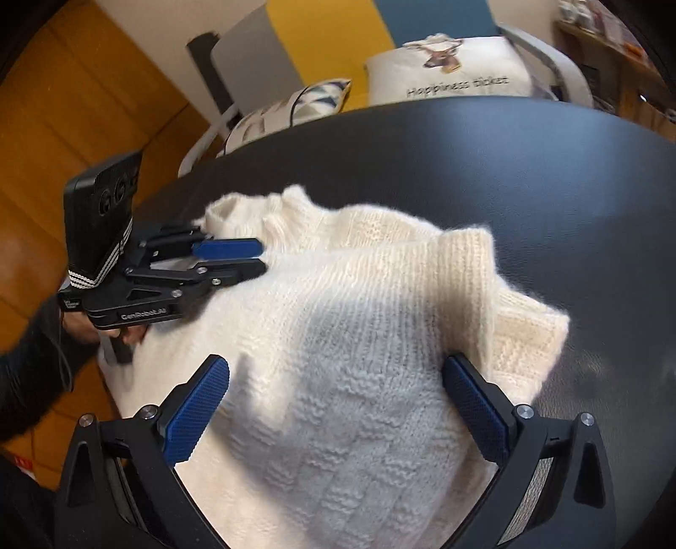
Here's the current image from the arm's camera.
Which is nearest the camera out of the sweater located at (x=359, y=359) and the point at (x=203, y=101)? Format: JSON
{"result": "sweater located at (x=359, y=359)"}
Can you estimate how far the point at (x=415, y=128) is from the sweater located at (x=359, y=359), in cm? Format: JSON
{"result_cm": 25.7}
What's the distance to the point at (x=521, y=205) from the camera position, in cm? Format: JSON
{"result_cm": 15.5}
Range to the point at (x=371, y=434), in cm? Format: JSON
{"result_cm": 11.5}
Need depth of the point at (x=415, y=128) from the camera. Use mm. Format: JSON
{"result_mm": 249}
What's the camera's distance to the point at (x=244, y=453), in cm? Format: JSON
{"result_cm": 12.7}
